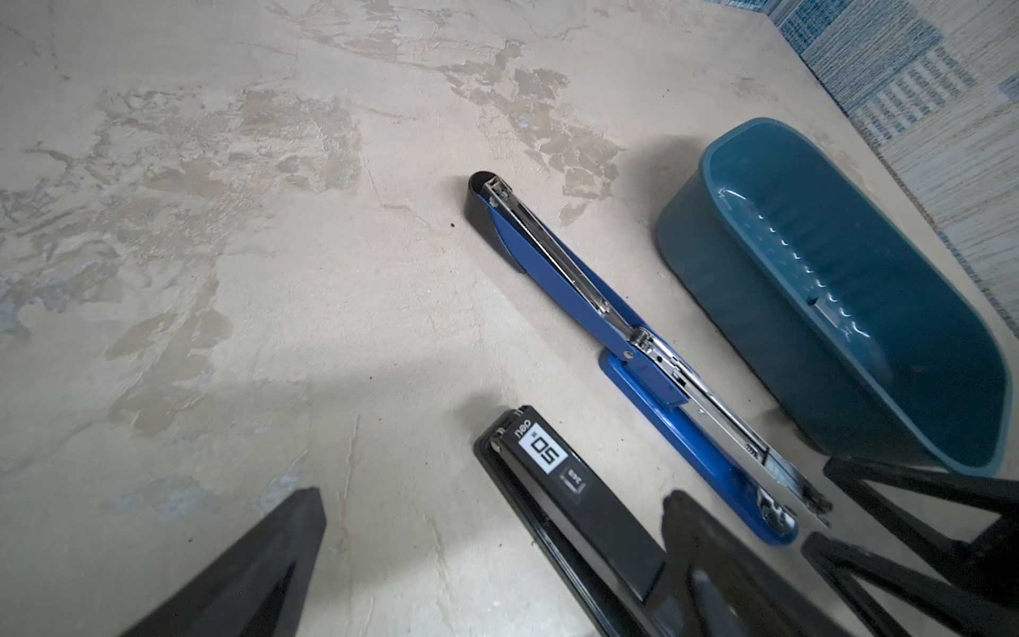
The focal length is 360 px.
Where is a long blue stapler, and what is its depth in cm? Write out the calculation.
Position in the image: (755, 481)
Endpoints: (616, 384), (661, 338)
Span in pixels = sqrt((661 - 616)^2 + (384 - 338)^2) = 64 px
Real span ≈ 3.8 cm
Depth = focal length * real span / span in pixels = 360 * 3.8 / 64 = 21.4 cm
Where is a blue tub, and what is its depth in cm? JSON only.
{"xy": [857, 335], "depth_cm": 31.5}
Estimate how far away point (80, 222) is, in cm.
18.1
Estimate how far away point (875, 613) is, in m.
0.16
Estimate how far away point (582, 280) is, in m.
0.22
